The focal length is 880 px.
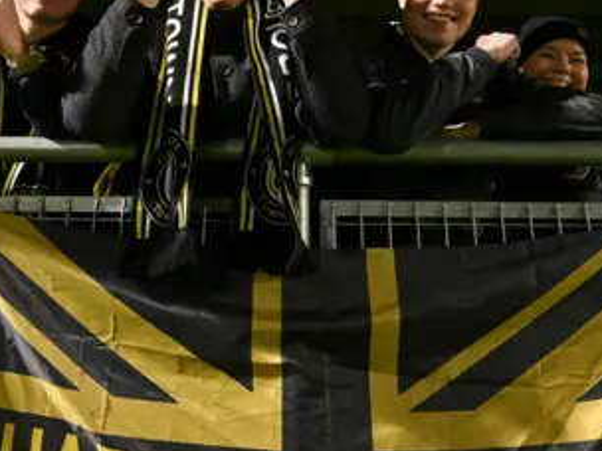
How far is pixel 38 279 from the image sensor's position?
5.76ft

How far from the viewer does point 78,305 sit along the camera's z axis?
5.72 feet

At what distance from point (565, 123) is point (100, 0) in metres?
5.16

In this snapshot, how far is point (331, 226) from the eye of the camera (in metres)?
1.88

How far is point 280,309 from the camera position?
1753 mm

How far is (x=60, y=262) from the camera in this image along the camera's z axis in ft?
5.80

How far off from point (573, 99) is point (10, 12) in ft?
4.14

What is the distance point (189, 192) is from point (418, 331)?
0.53 meters

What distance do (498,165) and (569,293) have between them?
1.07 feet

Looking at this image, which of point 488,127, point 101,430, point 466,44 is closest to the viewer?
point 101,430

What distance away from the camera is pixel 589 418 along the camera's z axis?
5.64ft

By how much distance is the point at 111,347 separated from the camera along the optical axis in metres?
1.72

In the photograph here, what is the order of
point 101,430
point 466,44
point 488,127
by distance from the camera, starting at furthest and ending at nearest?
point 466,44
point 488,127
point 101,430

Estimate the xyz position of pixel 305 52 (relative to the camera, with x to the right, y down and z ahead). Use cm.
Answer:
(1, -33, 169)

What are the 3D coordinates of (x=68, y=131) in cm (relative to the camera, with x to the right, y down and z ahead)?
(-48, -20, 183)

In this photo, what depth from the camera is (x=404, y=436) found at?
169 centimetres

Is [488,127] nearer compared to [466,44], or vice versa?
[488,127]

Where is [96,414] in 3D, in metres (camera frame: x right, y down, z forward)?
(-0.39, 0.36, 1.68)

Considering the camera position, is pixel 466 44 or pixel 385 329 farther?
pixel 466 44

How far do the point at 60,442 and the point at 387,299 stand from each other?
689 mm

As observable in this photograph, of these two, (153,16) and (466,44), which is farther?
(466,44)

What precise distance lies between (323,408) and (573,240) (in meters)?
0.63

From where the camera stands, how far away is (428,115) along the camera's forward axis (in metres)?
1.83
